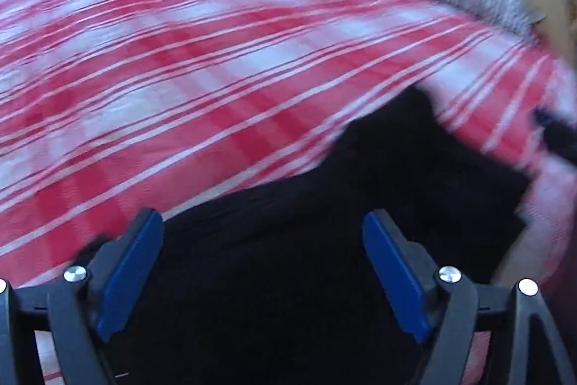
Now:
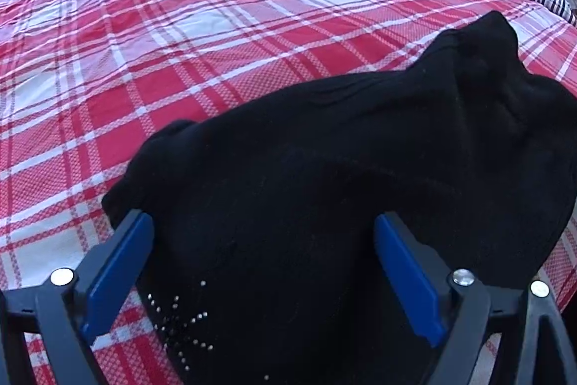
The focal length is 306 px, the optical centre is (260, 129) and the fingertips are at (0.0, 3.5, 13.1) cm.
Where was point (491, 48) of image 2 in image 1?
[395, 139]
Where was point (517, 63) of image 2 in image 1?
[438, 142]
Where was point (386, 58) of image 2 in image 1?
[303, 139]
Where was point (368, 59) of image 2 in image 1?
[286, 141]
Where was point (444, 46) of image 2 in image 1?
[346, 146]
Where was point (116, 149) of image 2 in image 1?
[61, 247]
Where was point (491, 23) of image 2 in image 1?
[403, 105]
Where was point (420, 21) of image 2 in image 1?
[346, 84]
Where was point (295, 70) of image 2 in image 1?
[211, 163]
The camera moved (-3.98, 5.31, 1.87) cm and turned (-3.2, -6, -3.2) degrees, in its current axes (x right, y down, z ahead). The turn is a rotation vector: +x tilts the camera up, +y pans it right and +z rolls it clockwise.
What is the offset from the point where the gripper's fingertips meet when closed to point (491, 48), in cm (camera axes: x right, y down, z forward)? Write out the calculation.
Match in image 1: (395, 139)
Lens distortion: too large to triangulate
Estimated depth ≈ 15.8 cm
Right of the camera ≈ 15.7 cm
Down from the camera ≈ -5.5 cm
From the fingertips = (right, down, depth) - fingertips = (15.7, -5.5, 15.8) - (0.0, 3.5, 13.1) = (15.7, -9.0, 2.7) cm
Between the fingers? no
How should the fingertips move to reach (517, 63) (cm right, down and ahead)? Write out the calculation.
Match in image 1: (438, 142)
Lens distortion: too large to triangulate
Estimated depth ≈ 15.7 cm
Right of the camera ≈ 18.4 cm
Down from the camera ≈ -4.8 cm
From the fingertips = (right, down, depth) - fingertips = (18.4, -4.8, 15.7) - (0.0, 3.5, 13.1) = (18.4, -8.3, 2.6) cm
Between the fingers? no
